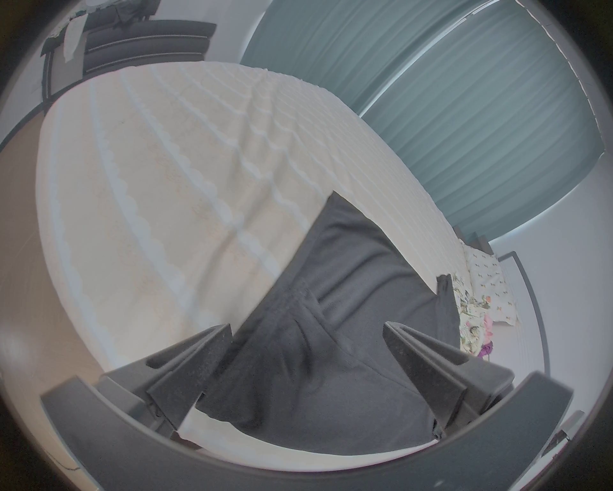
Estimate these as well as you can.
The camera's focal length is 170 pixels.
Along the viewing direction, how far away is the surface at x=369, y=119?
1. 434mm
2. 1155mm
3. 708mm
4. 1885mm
2

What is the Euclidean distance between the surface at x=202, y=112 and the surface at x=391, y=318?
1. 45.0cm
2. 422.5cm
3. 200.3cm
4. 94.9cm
1

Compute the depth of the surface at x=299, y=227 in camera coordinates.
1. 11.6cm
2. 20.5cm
2

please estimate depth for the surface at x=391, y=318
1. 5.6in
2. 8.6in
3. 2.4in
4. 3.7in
2

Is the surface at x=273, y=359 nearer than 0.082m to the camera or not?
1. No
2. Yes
1

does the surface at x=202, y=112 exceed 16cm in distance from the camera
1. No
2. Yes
2

